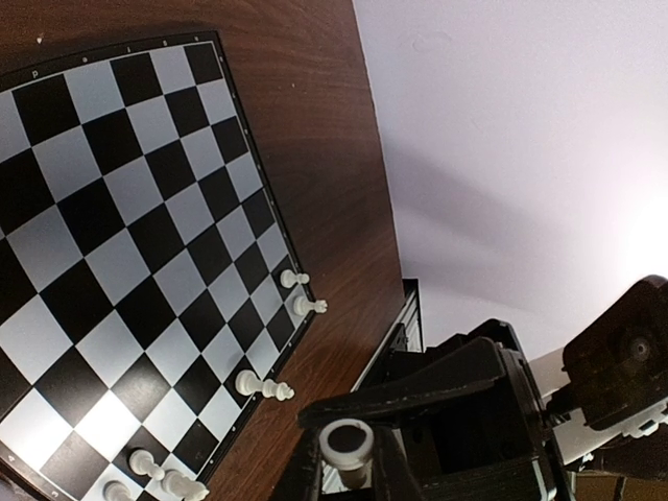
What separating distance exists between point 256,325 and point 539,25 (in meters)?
0.630

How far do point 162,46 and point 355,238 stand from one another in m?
0.344

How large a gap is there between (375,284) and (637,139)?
0.531 meters

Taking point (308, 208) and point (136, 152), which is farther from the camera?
point (308, 208)

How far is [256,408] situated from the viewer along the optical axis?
0.262 metres

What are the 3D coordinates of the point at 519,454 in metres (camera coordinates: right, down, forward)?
(0.067, 0.074, 0.108)

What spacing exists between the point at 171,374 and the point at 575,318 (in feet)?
2.345

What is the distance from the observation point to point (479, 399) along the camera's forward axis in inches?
5.19

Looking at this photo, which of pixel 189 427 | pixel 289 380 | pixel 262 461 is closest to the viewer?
pixel 189 427

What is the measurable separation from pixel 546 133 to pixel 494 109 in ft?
0.330

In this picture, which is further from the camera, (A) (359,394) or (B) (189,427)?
(B) (189,427)

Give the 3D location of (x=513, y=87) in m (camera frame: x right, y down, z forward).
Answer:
(0.290, -0.297, 0.506)

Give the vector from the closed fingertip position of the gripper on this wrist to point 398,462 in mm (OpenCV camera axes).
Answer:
(11, -6, -21)

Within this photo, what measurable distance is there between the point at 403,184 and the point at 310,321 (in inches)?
15.64

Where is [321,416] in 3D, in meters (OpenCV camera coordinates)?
(-0.007, 0.049, 0.104)

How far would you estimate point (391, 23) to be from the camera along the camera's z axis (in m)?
0.548

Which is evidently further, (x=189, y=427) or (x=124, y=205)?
(x=189, y=427)

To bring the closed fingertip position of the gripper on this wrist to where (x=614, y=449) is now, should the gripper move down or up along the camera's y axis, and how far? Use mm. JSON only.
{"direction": "down", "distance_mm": 45}

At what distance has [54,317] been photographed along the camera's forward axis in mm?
130

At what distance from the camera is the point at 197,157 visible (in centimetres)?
21.9

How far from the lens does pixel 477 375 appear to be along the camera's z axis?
122 mm

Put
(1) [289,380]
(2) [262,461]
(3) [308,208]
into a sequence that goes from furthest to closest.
(3) [308,208] > (1) [289,380] > (2) [262,461]

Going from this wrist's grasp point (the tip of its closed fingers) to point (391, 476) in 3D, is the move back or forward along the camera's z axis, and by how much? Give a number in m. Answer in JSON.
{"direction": "back", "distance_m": 0.026}

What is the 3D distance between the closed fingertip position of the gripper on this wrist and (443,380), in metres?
0.043

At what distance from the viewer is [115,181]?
0.163 m

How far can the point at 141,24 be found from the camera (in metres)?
0.179

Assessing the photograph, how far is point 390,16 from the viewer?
54.4 centimetres
